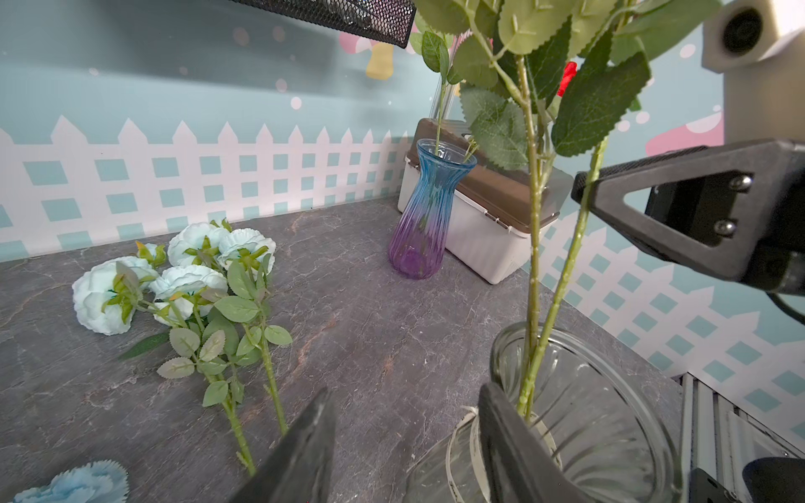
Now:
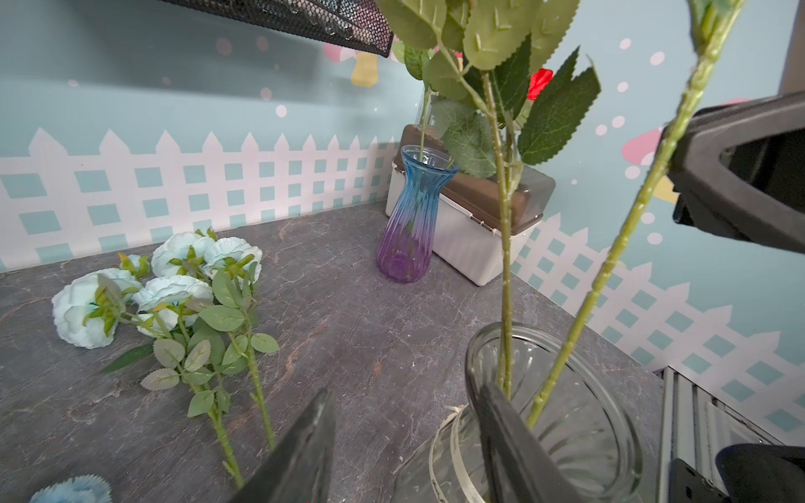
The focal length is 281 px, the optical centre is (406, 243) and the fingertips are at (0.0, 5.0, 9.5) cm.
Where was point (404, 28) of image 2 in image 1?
[434, 12]
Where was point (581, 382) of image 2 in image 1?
[610, 388]
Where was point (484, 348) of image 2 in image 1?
[508, 348]
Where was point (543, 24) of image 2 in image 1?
[583, 5]
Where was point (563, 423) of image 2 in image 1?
[589, 430]
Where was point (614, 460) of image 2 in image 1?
[649, 471]
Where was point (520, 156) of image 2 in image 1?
[553, 147]
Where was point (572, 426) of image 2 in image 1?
[599, 433]
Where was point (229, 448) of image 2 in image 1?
[242, 439]
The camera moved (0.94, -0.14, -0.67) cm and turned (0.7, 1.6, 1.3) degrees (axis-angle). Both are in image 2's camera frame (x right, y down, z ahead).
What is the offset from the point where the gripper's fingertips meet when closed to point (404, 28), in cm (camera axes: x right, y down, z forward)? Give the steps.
Match in image 1: (434, 12)
Lens distortion: small
With the camera's turn undone = (434, 12) rotated by (-0.7, -1.6, -1.3) degrees = (421, 18)
Parallax in x = 421 - 404 = 17 px
Pixels from centre = 421 - 406 = 15 px
Depth = (focal length · move right - pixels from centre · move ahead) / parallax = (281 · 0.94 - 15 · (-0.67)) / 17 = (264.14 - (-10.05)) / 17 = 274.19 / 17 = 16.1 cm
Right of the camera ≈ -0.1 cm
Down from the camera ≈ -11.6 cm
Offset = (right, down, depth) - fingertips = (-0.1, -11.6, 16.1) - (0.0, 5.0, 9.5) = (-0.1, -16.6, 6.6) cm
Between the fingers? no
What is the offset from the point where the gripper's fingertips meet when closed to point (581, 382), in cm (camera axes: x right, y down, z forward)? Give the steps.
Match in image 1: (610, 388)
Lens distortion: small
With the camera's turn undone = (610, 388) rotated by (-0.7, -1.6, -1.3) degrees = (603, 385)
Parallax in x = 603 - 581 = 22 px
Pixels from centre = 603 - 406 = 197 px
Depth = (focal length · move right - pixels from centre · move ahead) / parallax = (281 · 0.94 - 197 · (-0.67)) / 22 = (264.14 - (-131.99)) / 22 = 396.13 / 22 = 18.0 cm
Right of the camera ≈ 11.2 cm
Down from the camera ≈ 8.3 cm
Offset = (right, down, depth) - fingertips = (11.2, 8.3, 18.0) - (0.0, 5.0, 9.5) = (11.2, 3.3, 8.5) cm
Between the fingers? no
